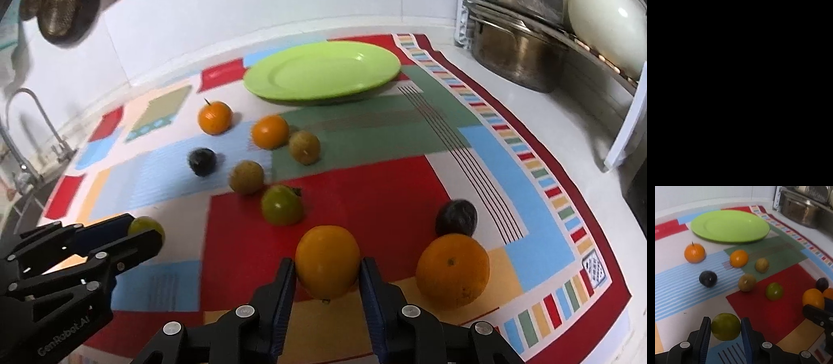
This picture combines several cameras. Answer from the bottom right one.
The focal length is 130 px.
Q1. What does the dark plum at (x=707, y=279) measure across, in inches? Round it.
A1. 1 in.

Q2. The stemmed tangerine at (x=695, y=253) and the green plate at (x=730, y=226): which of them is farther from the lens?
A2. The green plate.

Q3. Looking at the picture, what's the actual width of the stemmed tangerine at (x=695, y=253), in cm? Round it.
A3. 4 cm.

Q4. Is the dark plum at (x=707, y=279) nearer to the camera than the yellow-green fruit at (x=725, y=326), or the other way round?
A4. The yellow-green fruit.

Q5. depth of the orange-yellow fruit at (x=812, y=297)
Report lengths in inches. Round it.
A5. 6 in.

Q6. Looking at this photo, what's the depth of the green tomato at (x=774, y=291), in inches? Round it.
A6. 7 in.

